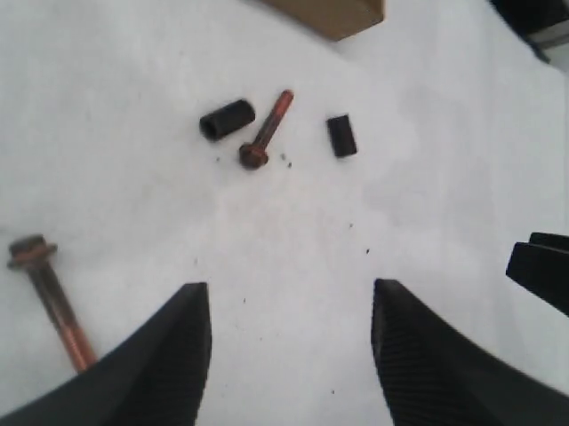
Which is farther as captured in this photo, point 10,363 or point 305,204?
point 305,204

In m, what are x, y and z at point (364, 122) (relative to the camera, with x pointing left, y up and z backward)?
(-0.073, 0.065, -0.400)

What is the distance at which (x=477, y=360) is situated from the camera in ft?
0.25

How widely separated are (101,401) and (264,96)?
276mm

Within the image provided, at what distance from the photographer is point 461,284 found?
0.48 metres

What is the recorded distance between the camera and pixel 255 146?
294 mm

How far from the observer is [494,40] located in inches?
24.64

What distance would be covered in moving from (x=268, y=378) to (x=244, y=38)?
0.774ft

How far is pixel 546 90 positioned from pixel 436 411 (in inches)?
31.94

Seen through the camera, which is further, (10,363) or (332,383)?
(332,383)

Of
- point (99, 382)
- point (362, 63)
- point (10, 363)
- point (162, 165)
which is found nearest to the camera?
point (99, 382)

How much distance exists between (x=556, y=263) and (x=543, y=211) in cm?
48.3

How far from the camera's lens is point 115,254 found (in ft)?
0.77

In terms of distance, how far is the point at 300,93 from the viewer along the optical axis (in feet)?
1.14

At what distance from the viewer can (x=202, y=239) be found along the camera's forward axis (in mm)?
270

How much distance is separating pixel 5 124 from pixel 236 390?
0.20 meters

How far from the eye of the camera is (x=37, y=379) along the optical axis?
0.20 meters

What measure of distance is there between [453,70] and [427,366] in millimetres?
517

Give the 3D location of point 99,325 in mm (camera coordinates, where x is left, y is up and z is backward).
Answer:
(94, -66, -223)

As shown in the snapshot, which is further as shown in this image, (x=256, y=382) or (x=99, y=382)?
(x=256, y=382)

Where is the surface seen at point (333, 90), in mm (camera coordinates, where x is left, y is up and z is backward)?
(-42, 90, -377)

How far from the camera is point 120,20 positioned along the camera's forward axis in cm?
25.6

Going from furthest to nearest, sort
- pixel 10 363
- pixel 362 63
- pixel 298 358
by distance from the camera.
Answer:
pixel 362 63
pixel 298 358
pixel 10 363
